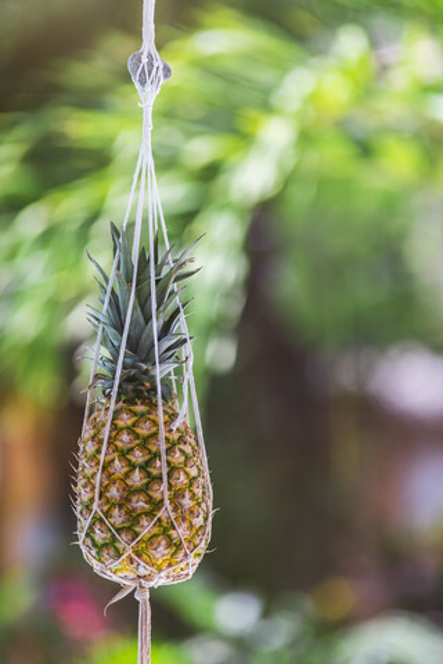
| depth to the pineapple crown | 1017 millimeters |
| the pineapple distance from lens | 957 millimeters |
| the pineapple crown at pixel (140, 320) → the pineapple at pixel (134, 451) length | 126 millimeters |
| the point at (140, 376) depth from viewpoint | 982 millimeters |
| camera range to the point at (151, 487) | 939 millimeters |
